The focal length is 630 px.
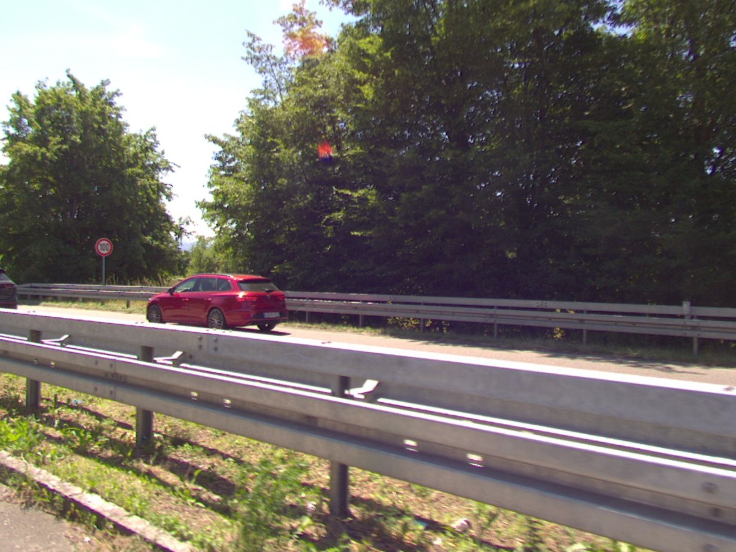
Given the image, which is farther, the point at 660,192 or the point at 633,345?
the point at 633,345

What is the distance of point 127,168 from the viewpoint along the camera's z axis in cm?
3400

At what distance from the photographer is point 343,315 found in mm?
13831

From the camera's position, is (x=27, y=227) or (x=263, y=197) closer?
(x=263, y=197)

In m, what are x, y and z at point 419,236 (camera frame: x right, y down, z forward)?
(1.49, -1.13, 18.35)

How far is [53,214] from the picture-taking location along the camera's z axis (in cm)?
3217

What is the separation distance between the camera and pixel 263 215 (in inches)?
818

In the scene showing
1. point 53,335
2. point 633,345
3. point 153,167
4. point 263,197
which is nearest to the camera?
point 633,345

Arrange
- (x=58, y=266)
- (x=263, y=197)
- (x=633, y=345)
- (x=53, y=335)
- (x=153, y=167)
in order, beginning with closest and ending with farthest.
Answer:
(x=633, y=345) < (x=53, y=335) < (x=263, y=197) < (x=58, y=266) < (x=153, y=167)

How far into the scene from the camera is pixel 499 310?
555 inches

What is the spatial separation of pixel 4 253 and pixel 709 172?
33883 millimetres

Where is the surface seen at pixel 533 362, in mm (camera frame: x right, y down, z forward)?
(2975, 1518, 11559)

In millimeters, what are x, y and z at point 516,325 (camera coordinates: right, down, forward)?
(3167, 1034, 13669)

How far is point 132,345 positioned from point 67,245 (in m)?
29.7

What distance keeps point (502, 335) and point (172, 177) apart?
29.3 metres

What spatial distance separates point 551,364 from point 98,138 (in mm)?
29035

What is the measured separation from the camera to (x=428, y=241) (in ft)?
59.3

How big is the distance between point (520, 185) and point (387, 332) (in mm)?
5403

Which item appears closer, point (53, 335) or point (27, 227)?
point (53, 335)

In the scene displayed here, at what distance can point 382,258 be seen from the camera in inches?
725

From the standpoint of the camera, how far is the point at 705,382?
929 centimetres

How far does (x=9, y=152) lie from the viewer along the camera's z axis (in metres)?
32.4

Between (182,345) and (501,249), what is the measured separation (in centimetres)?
854
